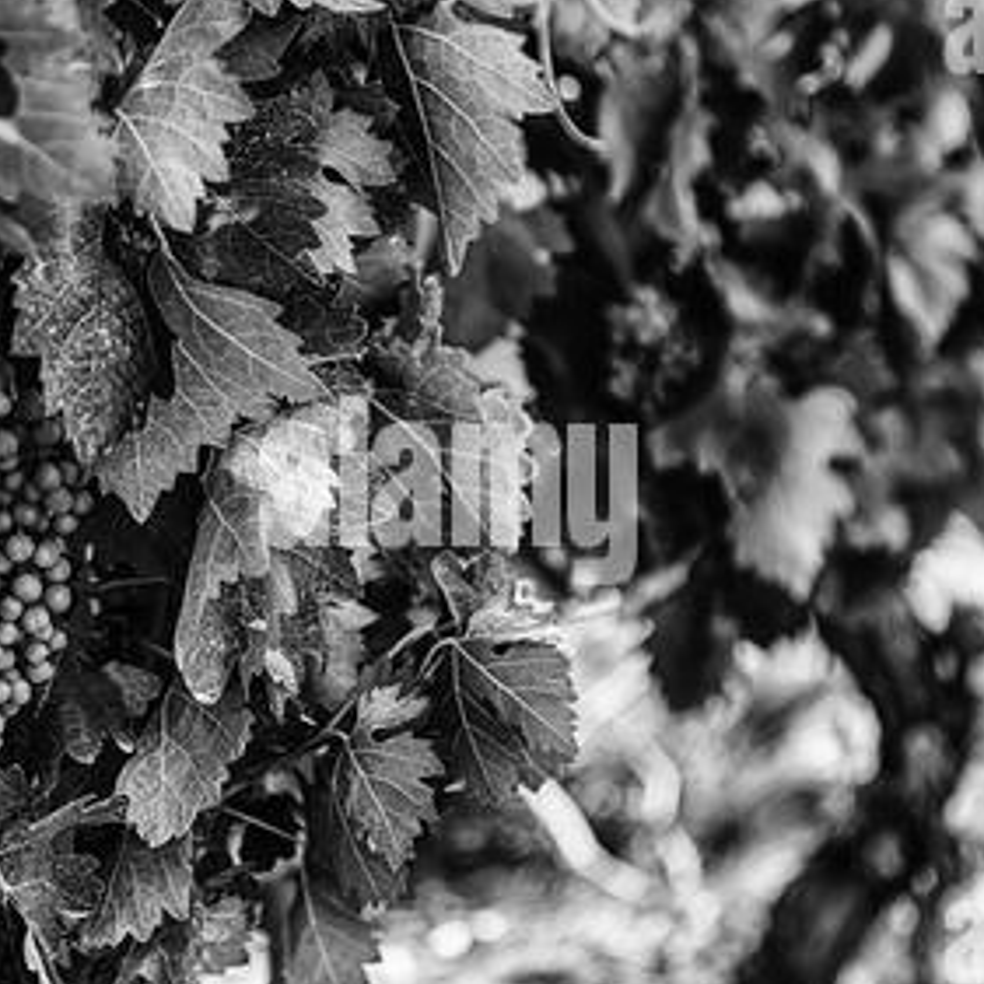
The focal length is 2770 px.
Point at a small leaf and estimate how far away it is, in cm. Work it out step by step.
Position in the image: (208, 383)
Edge pixels: (131, 513), (257, 299)
Span in the image = √((257 − 131)² + (513 − 299)²) = 248 px
Real span ≈ 11.6 cm
Depth = focal length × real span ÷ span in the image = 2770 × 11.6 ÷ 248 = 129.6 cm
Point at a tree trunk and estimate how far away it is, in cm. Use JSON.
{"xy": [880, 810], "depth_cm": 245.6}
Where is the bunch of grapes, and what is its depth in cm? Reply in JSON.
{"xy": [1, 579], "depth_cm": 133.4}
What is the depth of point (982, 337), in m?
2.242
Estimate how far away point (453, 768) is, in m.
1.455
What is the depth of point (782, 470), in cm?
190.8
